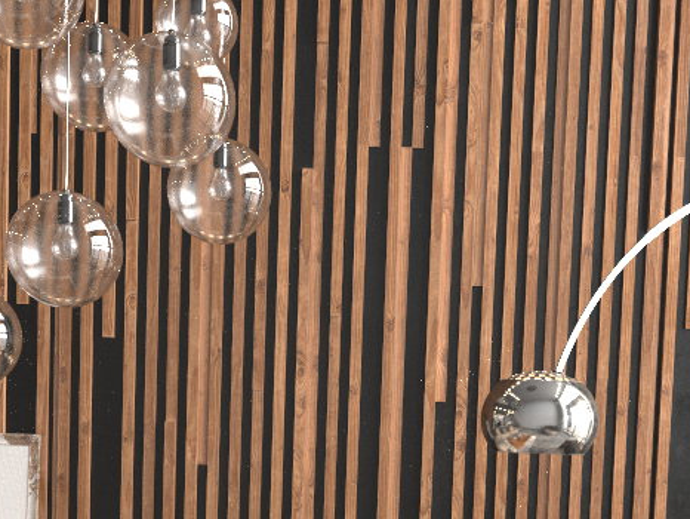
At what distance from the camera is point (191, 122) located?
7.80 feet

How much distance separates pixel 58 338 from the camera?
203 inches

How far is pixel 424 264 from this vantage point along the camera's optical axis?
5.17m

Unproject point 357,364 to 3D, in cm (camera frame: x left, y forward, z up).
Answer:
(-5, 510, -41)

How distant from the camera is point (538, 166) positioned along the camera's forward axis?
5.18 m

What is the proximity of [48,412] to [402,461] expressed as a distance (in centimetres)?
141

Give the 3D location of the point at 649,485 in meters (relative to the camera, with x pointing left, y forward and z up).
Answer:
(-1.21, 5.04, -0.88)

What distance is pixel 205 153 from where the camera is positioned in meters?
2.44

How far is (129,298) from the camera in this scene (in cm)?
516

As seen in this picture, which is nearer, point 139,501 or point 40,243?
point 40,243

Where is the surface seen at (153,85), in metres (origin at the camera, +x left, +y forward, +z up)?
(0.33, 2.36, 0.29)

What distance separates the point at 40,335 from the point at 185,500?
855 millimetres

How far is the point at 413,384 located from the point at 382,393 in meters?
0.13

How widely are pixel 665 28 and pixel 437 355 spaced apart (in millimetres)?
1516

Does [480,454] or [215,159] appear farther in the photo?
[480,454]

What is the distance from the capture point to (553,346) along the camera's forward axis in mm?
5112

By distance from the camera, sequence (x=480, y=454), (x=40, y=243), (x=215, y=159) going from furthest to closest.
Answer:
(x=480, y=454) > (x=215, y=159) > (x=40, y=243)

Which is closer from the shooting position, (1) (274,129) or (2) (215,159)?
(2) (215,159)

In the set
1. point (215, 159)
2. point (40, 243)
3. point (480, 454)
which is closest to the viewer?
point (40, 243)

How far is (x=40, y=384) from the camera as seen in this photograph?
16.8 feet

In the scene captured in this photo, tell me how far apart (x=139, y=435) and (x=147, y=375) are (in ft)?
0.77

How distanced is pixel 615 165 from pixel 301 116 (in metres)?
1.23

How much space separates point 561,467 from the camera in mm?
5063
